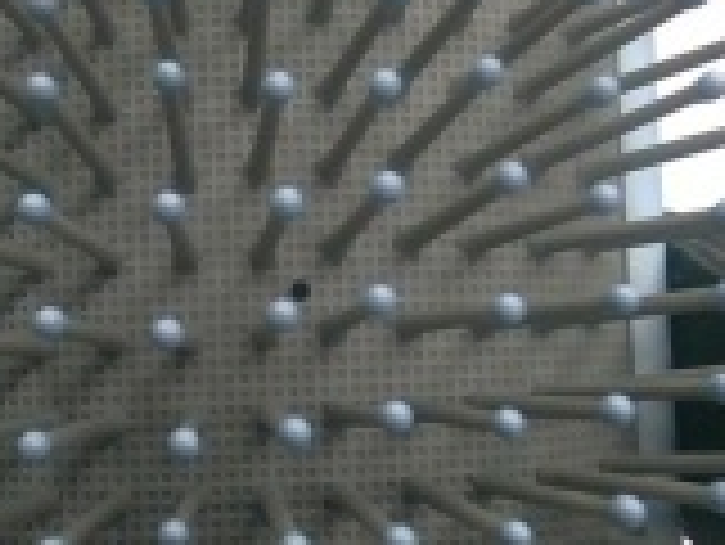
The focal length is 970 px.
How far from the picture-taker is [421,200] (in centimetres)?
9.4

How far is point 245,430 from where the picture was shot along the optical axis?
0.284ft

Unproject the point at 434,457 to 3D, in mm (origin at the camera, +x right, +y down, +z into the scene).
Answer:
(6, 17, 91)

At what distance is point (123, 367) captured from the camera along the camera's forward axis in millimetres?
86

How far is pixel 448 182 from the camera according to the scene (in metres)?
0.096

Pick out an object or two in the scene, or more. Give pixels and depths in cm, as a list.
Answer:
- hairbrush (272, 349): 8.8 cm

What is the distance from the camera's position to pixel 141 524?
0.084 meters

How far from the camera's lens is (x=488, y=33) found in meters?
0.098

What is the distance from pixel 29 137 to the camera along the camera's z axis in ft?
0.289

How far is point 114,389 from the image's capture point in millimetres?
85
